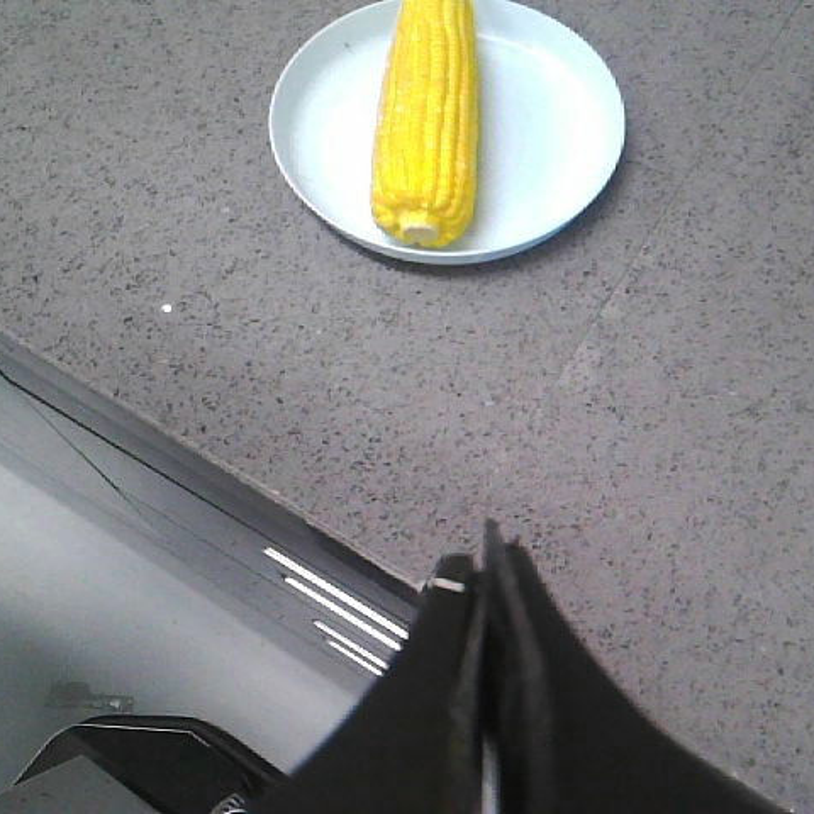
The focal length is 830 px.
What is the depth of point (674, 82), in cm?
47.8
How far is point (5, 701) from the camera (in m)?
1.11
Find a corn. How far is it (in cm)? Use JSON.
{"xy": [424, 116], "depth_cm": 39.5}
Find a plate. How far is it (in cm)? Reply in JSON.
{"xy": [555, 119], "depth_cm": 45.8}
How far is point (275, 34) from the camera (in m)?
0.49
